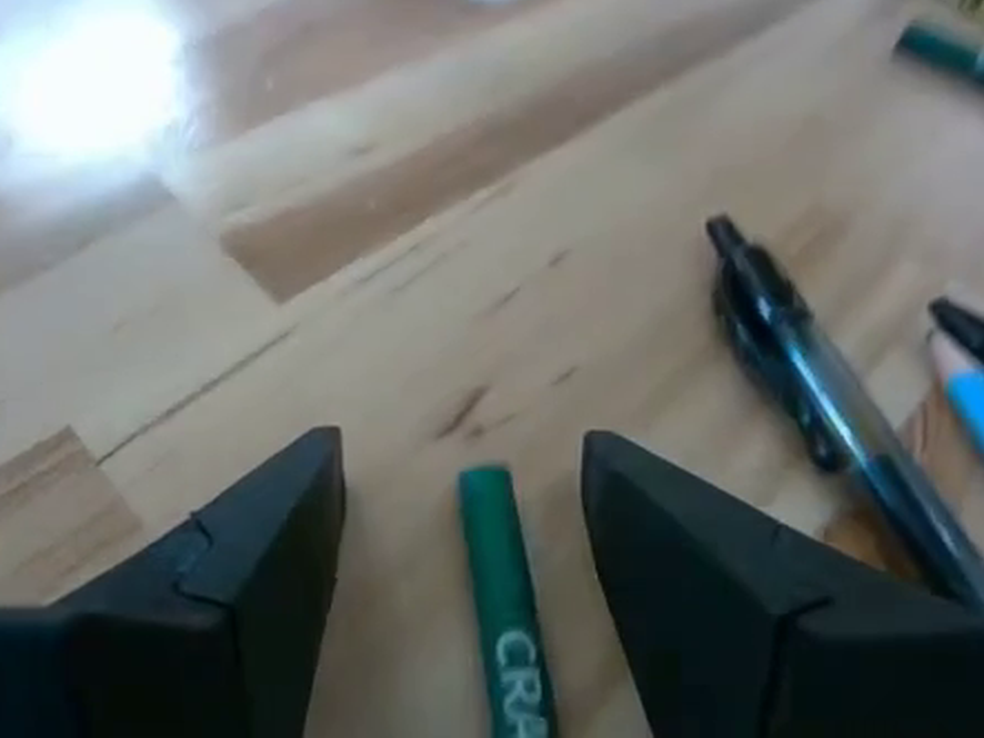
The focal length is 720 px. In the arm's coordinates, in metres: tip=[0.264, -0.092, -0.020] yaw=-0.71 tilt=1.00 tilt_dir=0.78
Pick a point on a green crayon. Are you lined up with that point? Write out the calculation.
Green crayon: pixel (498, 592)
Spot straight below the gripper: (469, 468)
Offset right in the image ≈ 0.001 m
Offset up in the image ≈ -0.021 m
Image right, in the arm's axes = (cos(yaw), sin(yaw)) = (cos(-0.71), sin(-0.71)) = (0.758, -0.652)
Image up, in the arm's axes = (-sin(yaw), cos(yaw)) = (0.652, 0.758)
Move = offset right * image right + offset up * image up = 0.001 * (0.758, -0.652) + (-0.021) * (0.652, 0.758) = (-0.013, -0.017) m
Target = tip + move = (0.264, -0.092) + (-0.013, -0.017) = (0.251, -0.109) m
Distance to move = sqrt((-0.013)^2 + (-0.017)^2) = 0.021 m
Lined up (within 0.02 m)? 0.021 >= 0.02, so no
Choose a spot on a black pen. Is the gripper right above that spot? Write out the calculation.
Black pen: pixel (809, 383)
Spot straight below the gripper: (469, 468)
Offset right in the image ≈ 0.052 m
Offset up in the image ≈ 0.012 m
Image right, in the arm's axes = (cos(yaw), sin(yaw)) = (cos(-0.71), sin(-0.71)) = (0.758, -0.652)
Image up, in the arm's axes = (-sin(yaw), cos(yaw)) = (0.652, 0.758)
Move = offset right * image right + offset up * image up = 0.052 * (0.758, -0.652) + 0.012 * (0.652, 0.758) = (0.047, -0.025) m
Target = tip + move = (0.264, -0.092) + (0.047, -0.025) = (0.311, -0.117) m
Distance to move = sqrt(0.047^2 + (-0.025)^2) = 0.053 m
Lined up (within 0.02 m)? 0.053 >= 0.02, so no
